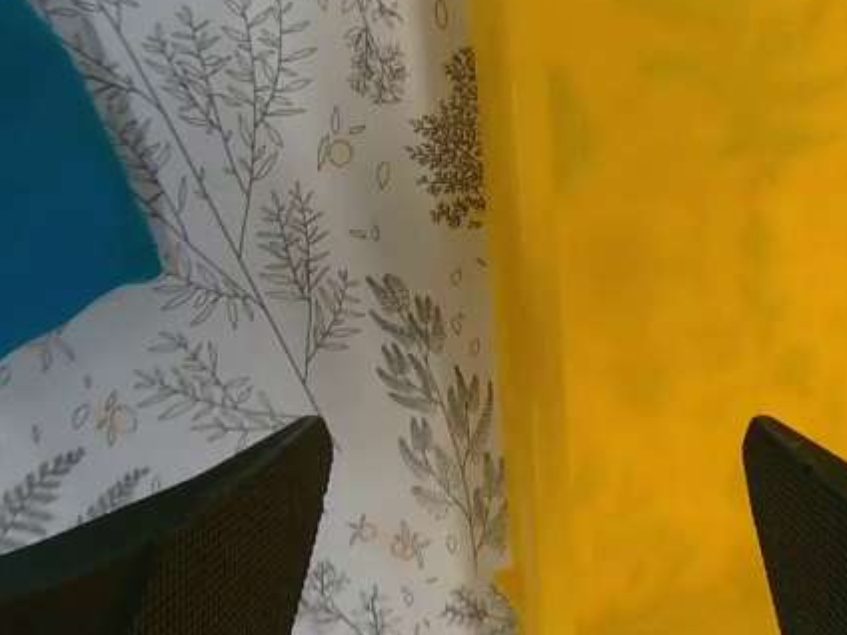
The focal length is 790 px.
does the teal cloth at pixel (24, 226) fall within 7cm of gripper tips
no
